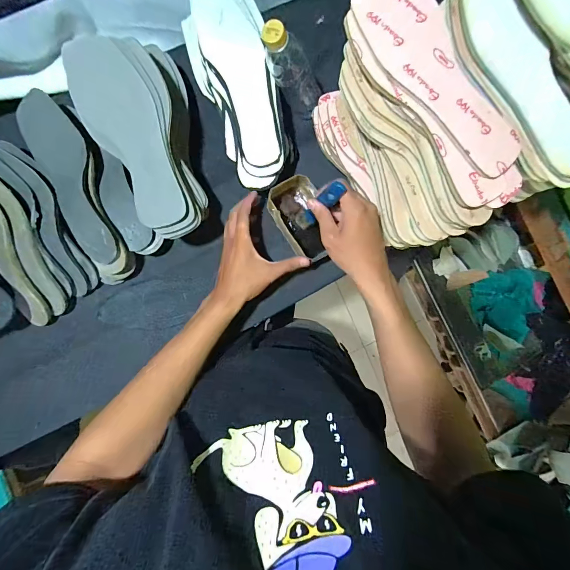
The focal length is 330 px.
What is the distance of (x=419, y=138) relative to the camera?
0.357 metres

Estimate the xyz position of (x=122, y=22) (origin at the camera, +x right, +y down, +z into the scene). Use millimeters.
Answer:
(-327, -530, 629)

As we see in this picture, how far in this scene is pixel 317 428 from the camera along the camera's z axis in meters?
0.299

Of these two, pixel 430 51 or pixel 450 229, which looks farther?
pixel 450 229

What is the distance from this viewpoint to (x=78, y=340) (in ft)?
1.682

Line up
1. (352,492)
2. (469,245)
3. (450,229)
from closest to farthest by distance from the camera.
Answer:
(352,492) → (450,229) → (469,245)

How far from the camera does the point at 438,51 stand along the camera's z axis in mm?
321

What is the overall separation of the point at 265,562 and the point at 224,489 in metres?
0.057

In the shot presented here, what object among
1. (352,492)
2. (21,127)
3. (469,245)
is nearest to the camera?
(352,492)

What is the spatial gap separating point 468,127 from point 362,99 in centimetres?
11.7

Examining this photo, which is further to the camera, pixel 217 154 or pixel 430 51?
pixel 217 154

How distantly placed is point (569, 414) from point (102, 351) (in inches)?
42.22

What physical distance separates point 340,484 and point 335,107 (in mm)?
458

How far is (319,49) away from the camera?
539 mm

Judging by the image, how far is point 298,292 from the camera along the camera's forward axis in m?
0.550

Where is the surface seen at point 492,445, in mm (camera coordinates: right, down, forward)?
(574, 441, 933)

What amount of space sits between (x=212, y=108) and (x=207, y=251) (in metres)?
0.240

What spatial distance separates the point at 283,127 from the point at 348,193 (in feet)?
0.568

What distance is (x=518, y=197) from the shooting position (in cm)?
49.1

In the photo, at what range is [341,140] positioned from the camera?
46.9 cm

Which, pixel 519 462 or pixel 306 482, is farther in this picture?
pixel 519 462

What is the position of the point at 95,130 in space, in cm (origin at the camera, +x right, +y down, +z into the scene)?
(-25.1, -20.6, 42.3)

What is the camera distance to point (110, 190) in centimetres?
48.4
